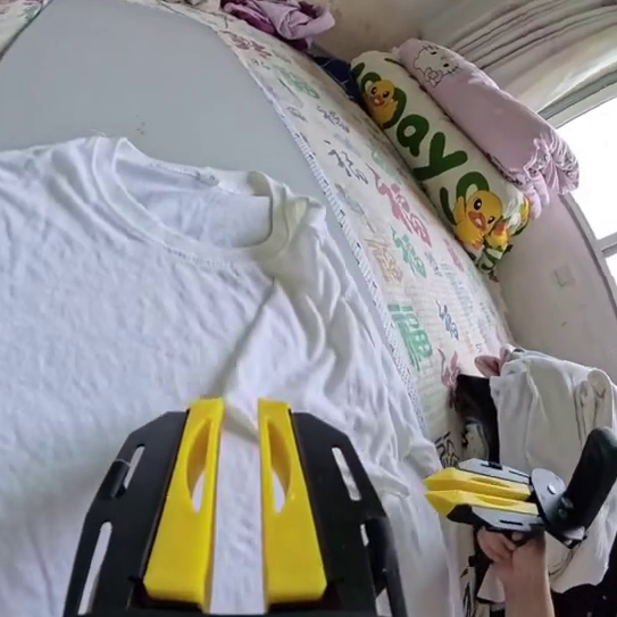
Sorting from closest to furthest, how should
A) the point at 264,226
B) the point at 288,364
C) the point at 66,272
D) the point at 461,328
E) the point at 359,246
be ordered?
1. the point at 66,272
2. the point at 288,364
3. the point at 264,226
4. the point at 359,246
5. the point at 461,328

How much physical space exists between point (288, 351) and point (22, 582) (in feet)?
0.816

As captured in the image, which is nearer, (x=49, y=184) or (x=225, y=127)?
(x=49, y=184)

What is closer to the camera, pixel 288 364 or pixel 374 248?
pixel 288 364

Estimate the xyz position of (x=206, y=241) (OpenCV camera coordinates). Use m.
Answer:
(-0.086, -0.061, 0.271)

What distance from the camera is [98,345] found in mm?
166

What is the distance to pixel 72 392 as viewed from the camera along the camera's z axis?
0.142 metres

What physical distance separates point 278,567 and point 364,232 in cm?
54.4

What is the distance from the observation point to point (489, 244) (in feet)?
4.035

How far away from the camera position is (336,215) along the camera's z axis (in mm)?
489

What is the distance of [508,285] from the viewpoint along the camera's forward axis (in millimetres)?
1529

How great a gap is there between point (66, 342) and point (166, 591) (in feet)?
0.543

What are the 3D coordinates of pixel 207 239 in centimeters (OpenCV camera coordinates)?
(-8.5, -6.3, 27.4)

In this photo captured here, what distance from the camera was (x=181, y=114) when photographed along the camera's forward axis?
370mm

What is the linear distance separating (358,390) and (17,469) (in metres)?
0.285

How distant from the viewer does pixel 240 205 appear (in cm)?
32.6

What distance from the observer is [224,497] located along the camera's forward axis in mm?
172

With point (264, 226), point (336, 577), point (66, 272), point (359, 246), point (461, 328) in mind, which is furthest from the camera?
point (461, 328)

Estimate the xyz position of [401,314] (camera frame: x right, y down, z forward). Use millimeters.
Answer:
(146, 5, 505)

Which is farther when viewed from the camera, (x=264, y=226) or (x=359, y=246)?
(x=359, y=246)

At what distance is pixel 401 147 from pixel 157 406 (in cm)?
137.5

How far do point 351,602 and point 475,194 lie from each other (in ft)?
4.189

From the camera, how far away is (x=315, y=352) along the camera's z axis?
291 millimetres
